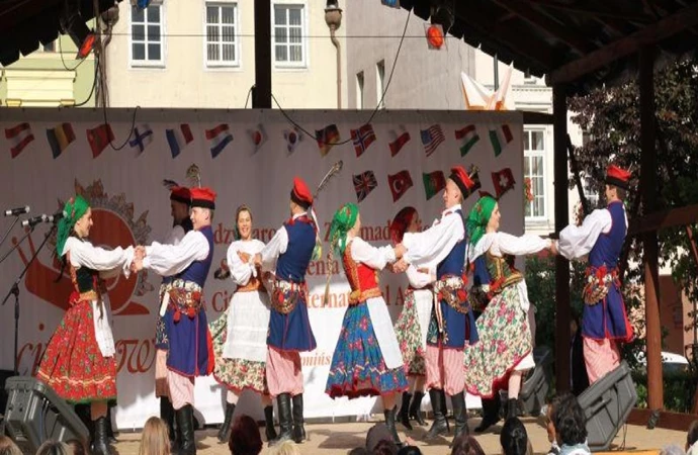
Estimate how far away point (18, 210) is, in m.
10.094
